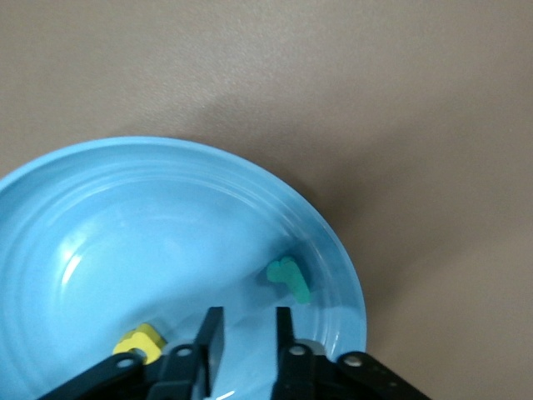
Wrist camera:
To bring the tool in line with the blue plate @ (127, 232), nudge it left.
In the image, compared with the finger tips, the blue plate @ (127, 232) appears higher.
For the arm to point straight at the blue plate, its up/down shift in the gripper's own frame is 2 inches up.
